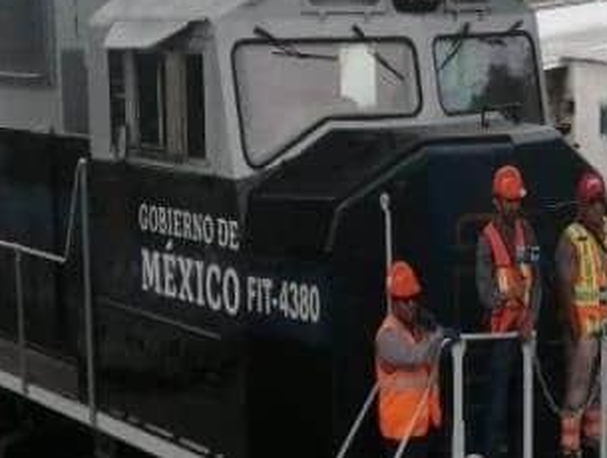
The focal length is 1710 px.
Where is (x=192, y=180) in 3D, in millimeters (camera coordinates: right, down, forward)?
(-534, -233, 8192)

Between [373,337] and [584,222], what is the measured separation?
1139mm

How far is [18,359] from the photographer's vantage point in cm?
1048

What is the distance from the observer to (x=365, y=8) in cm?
831

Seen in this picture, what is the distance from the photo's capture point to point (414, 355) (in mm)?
7093

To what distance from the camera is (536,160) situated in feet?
25.7

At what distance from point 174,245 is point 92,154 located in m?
1.01

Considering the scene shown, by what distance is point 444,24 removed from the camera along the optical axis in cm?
845

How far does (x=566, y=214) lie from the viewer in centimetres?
795

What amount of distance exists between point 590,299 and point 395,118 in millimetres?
1335

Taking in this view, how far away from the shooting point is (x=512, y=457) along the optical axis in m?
7.57

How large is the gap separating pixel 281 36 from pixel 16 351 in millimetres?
3589

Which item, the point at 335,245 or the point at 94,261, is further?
the point at 94,261

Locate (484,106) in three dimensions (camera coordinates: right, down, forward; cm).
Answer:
(89, -60, 855)

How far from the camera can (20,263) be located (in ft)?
34.6

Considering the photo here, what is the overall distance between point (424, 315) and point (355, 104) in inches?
53.7

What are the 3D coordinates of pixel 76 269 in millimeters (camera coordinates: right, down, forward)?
(-1276, 228, 9571)

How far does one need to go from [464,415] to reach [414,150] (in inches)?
46.1

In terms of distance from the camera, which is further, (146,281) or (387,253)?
(146,281)

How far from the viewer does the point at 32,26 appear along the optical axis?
10298mm

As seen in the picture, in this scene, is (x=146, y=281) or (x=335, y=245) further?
(x=146, y=281)
